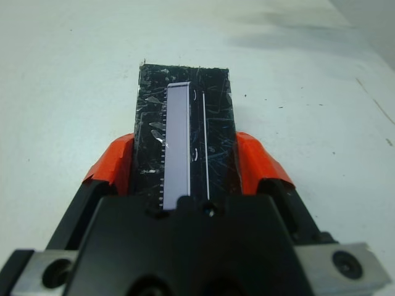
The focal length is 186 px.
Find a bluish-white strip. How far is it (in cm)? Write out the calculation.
Position in the image: (176, 141)
Edge pixels: (165, 145), (189, 145)
Size in the image = 189 - 165 = 24 px
True size ≈ 1.4 cm
Distance from the camera = focal length × true size / size in the image = 186 × 1.4 / 24 = 10.8 cm
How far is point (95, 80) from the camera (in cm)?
18.4
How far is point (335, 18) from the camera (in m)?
0.25
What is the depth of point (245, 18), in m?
0.25
